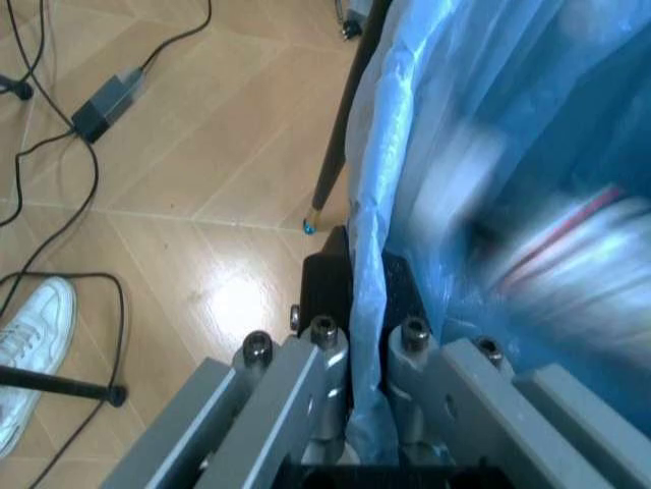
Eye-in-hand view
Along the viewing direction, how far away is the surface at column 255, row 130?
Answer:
Estimated at 821 mm.
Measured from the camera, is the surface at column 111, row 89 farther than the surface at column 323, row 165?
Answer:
yep
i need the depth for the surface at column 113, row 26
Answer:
The depth is 820 mm.
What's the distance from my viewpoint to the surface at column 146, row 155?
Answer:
772 mm, roughly.
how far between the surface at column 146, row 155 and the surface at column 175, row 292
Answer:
The distance is about 258 mm.
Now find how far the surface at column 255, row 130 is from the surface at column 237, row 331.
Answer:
Close to 369 mm.
